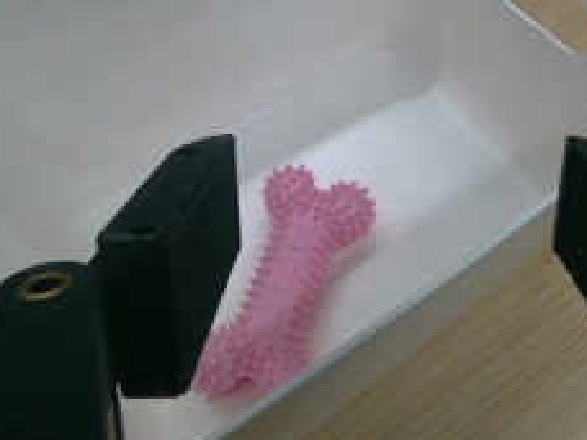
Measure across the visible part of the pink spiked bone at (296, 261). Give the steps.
True span ≈ 9.2 cm
Endpoints: (252, 382), (322, 192)
Span in pixels = √((322 - 252)² + (382 - 192)²) = 202 px
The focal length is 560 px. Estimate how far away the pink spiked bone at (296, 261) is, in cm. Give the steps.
Depth = focal length · true span / span in pixels = 560 · 9.2 / 202 = 25.5 cm
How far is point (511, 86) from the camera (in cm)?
30.4
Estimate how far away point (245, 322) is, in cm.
24.2
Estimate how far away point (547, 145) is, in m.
0.298
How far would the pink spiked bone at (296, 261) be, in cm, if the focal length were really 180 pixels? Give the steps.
Depth = focal length · true span / span in pixels = 180 · 9.2 / 202 = 8.2 cm
